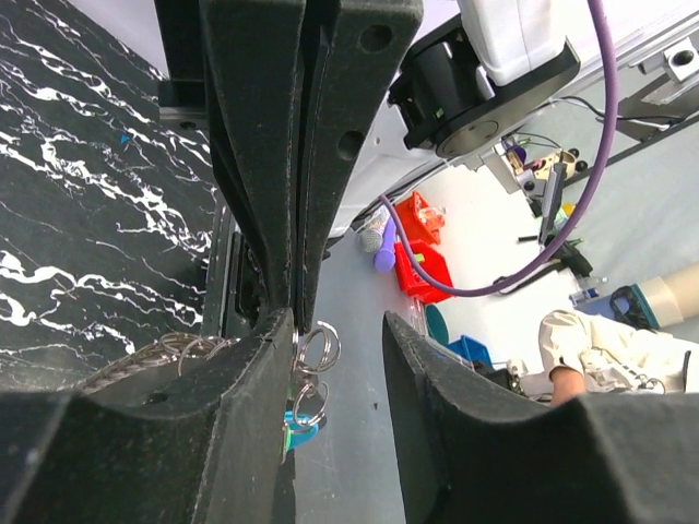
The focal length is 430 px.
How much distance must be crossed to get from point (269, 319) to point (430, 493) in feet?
0.24

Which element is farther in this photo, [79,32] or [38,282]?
[79,32]

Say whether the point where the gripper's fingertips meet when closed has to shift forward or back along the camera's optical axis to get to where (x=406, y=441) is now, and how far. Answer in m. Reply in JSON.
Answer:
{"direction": "back", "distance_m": 0.059}

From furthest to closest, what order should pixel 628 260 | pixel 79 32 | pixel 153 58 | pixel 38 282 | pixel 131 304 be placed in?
pixel 628 260, pixel 153 58, pixel 79 32, pixel 131 304, pixel 38 282

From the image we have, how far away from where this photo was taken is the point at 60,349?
0.38 m

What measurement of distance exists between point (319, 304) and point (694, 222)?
8.554ft

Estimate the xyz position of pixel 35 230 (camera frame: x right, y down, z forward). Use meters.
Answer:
(-0.291, -0.033, 0.402)

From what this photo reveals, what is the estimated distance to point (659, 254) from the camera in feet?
7.81

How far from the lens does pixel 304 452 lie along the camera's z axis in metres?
0.56

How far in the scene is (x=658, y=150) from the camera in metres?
2.61

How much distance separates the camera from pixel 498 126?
0.38 m

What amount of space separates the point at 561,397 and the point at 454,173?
241.9 cm

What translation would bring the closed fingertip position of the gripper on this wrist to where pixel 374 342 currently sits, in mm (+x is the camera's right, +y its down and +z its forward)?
(64, 128, 668)

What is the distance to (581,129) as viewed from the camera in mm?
2955

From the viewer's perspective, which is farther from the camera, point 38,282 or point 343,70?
point 38,282

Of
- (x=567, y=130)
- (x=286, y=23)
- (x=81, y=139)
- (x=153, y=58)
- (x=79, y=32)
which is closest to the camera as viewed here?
(x=286, y=23)

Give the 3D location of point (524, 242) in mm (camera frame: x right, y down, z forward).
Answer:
(1126, -139, 2618)

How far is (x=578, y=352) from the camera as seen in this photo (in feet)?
3.10

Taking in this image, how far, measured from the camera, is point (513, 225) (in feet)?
8.90

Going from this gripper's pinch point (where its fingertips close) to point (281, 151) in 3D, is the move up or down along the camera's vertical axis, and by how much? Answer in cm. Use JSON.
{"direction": "up", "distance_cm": 5.1}

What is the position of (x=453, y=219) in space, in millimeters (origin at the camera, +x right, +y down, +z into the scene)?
(775, -314, 2954)

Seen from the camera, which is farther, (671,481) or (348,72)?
(348,72)

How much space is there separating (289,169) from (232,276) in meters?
0.48

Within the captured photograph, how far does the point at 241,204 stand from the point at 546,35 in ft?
0.90

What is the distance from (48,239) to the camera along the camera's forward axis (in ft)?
1.34

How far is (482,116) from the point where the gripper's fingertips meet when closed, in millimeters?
273

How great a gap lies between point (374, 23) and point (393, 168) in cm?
34.3
